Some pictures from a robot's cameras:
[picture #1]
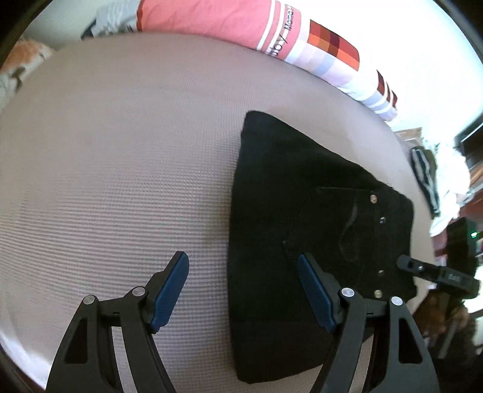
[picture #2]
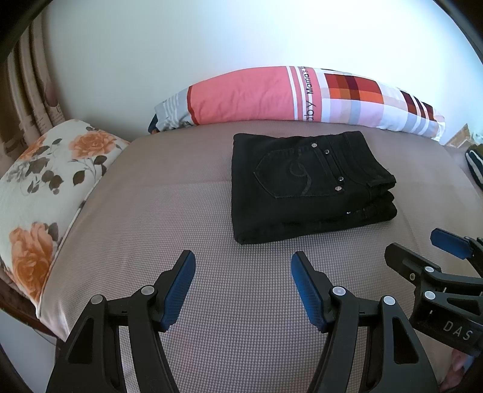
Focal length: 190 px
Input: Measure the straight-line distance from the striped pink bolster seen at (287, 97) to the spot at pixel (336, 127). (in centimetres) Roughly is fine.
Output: 16 centimetres or so.
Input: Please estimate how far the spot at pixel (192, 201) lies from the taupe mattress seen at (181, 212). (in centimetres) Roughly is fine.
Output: That's roughly 3 centimetres.
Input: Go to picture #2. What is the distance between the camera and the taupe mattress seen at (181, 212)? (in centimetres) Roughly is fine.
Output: Around 30 centimetres.
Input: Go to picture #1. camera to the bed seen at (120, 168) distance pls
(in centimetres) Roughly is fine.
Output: It's about 14 centimetres away.
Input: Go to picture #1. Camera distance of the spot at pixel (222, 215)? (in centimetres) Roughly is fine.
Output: Depth: 16 centimetres.
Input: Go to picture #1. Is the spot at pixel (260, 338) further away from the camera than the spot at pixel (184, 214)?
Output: No.
